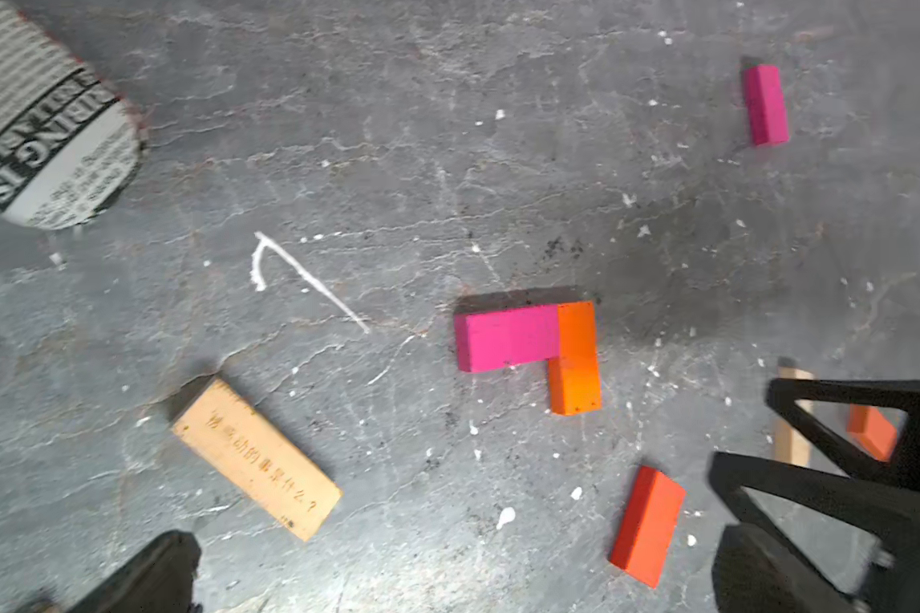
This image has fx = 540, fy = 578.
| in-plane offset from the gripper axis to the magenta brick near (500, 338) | Right 2 cm, down 8 cm |
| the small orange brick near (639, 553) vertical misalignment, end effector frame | Down 21 cm |
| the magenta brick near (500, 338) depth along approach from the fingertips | 18 cm |
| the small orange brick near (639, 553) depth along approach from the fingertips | 16 cm |
